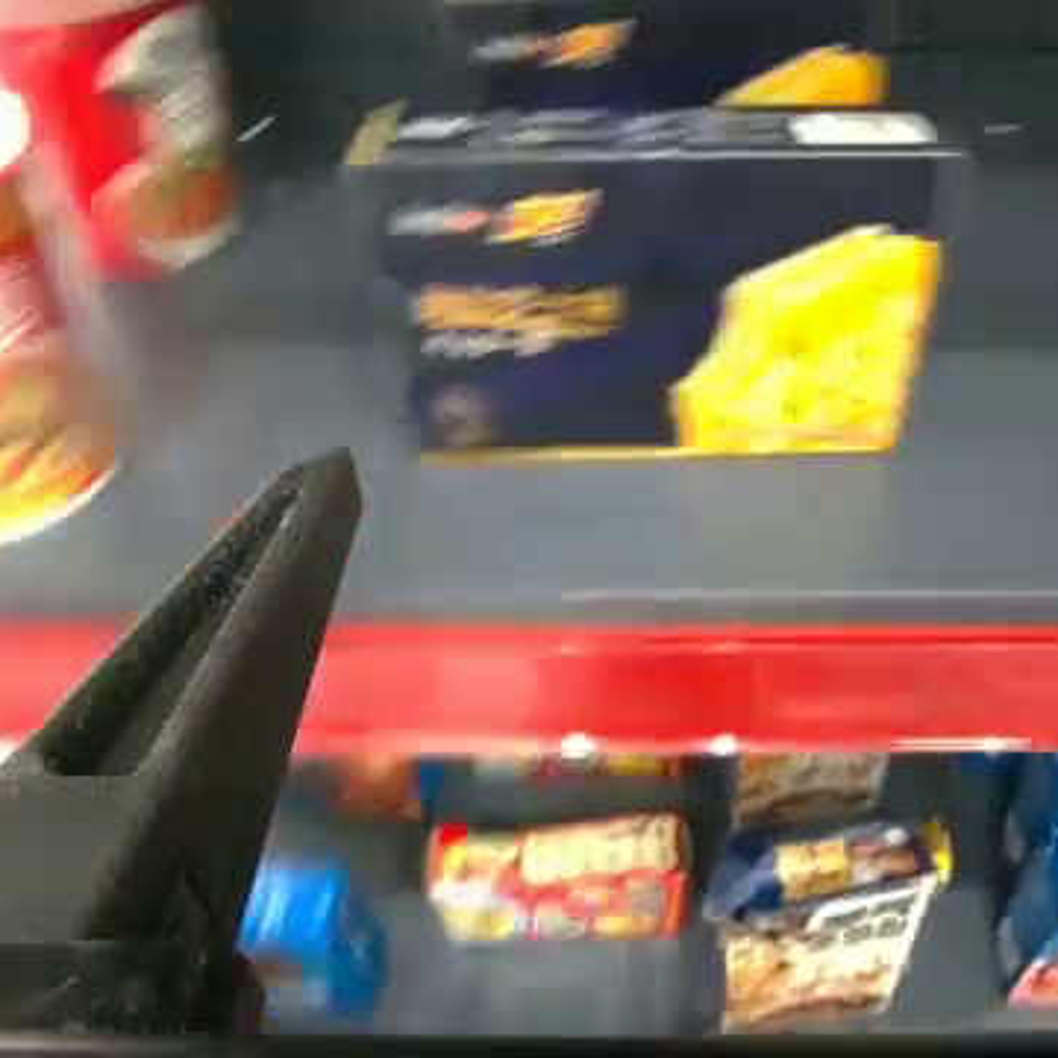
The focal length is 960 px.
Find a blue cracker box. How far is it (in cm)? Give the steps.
Location: (665, 268)
Edge pixels: (661, 113), (661, 454)
Size in pixels = 454 - 113 = 341 px
Real size: about 10.2 cm
Depth = focal length * real size / size in pixels = 960 * 10.2 / 341 = 28.7 cm
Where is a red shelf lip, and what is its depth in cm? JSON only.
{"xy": [430, 689], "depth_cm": 28.2}
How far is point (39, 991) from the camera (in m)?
0.060
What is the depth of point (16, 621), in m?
0.272
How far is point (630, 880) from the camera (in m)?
0.569
